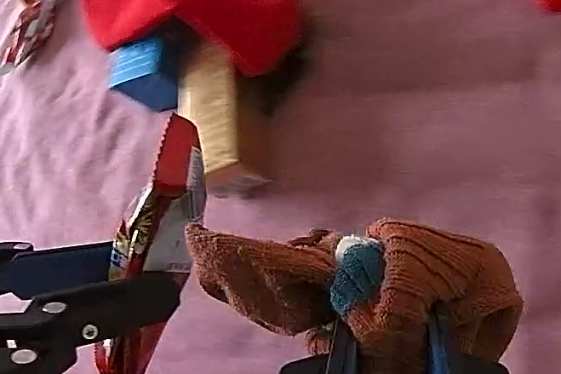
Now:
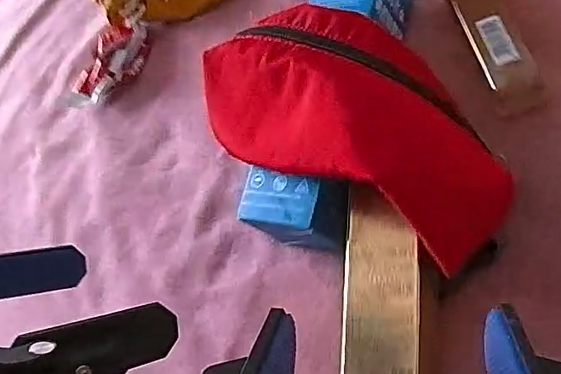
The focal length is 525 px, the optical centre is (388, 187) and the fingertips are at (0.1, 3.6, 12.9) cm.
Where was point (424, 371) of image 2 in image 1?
[246, 155]
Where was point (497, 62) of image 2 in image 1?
out of view
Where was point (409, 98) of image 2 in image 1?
out of view
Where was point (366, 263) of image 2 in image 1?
[195, 85]
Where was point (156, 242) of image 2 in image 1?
[68, 149]
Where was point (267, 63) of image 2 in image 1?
out of view
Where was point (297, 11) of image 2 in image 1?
out of view
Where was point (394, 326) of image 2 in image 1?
[216, 122]
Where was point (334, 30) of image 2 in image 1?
out of view
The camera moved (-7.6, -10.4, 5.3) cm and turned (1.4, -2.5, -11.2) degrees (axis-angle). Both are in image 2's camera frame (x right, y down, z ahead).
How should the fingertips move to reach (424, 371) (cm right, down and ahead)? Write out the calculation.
Match in image 1: (246, 155)
Lens distortion: small
Corrected for the turn = (246, 155) rotated by (-1.4, 2.5, 11.2) degrees = (278, 144)
Shift in y = 144 - 371 = -227 px
Pixels from centre = 144 - 187 = -43 px
Depth = (focal length * move down - pixels from centre * move ahead) / shift = (525 * (-10.4) - (-43) * 5.3) / (-227) = (-5460 - (-227.9)) / (-227) = -5232.1 / (-227) = 23.0 cm
Right of the camera ≈ 1.6 cm
Down from the camera ≈ 8.4 cm
Offset = (right, down, depth) - fingertips = (1.6, 8.4, 23.0) - (0.1, 3.6, 12.9) = (1.5, 4.8, 10.1) cm
Between the fingers? no
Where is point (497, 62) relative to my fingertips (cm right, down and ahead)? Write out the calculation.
Match in image 1: out of view, so can't triangulate
Estimated depth ≈ 26.6 cm
Right of the camera ≈ 5.7 cm
Down from the camera ≈ -6.6 cm
Offset = (right, down, depth) - fingertips = (5.7, -6.6, 26.6) - (0.1, 3.6, 12.9) = (5.6, -10.2, 13.7) cm
Between the fingers? no
